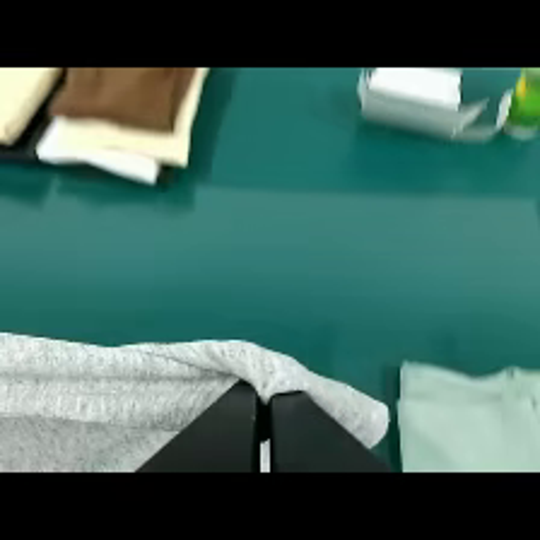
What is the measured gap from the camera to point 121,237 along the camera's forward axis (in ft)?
2.285

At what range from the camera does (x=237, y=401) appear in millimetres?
141

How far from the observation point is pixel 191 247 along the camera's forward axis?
69.4cm

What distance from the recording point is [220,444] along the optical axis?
116 mm

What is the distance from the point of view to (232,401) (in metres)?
0.141

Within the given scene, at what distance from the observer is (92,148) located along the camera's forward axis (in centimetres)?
70.9
